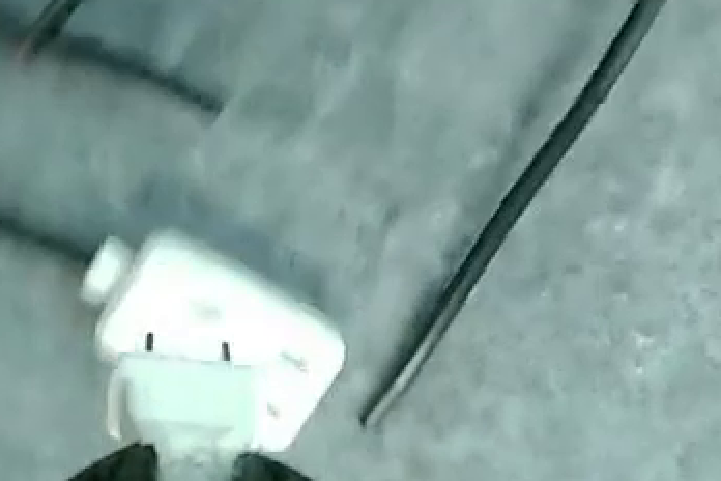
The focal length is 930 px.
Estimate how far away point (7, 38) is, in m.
0.20
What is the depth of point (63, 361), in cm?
21.4
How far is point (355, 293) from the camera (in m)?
0.21
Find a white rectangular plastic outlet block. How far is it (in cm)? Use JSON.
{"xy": [181, 297], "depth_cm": 19.4}
